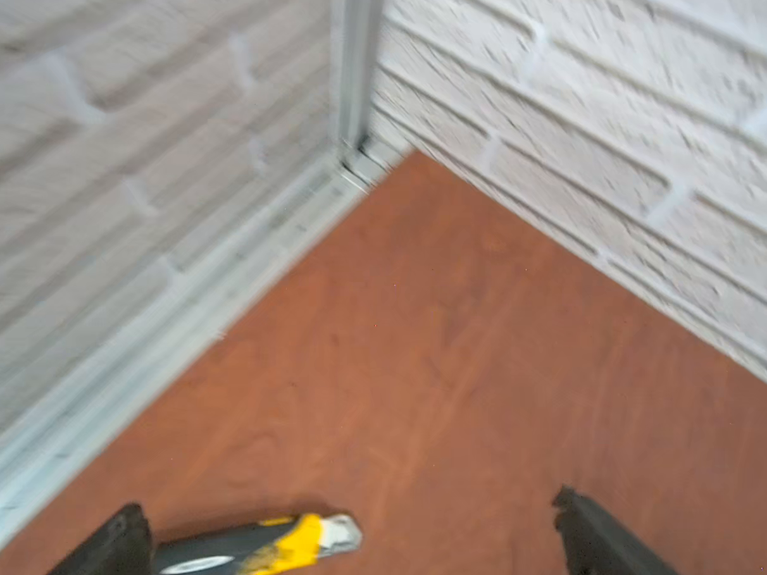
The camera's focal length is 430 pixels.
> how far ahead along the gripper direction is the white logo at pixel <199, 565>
9.6 cm
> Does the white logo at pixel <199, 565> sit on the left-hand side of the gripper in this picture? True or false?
True
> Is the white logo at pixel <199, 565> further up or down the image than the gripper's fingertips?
Down
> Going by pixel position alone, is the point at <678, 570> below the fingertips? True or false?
True
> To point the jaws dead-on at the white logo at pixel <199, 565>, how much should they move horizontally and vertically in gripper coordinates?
Left by 9.9 cm, down by 18.1 cm
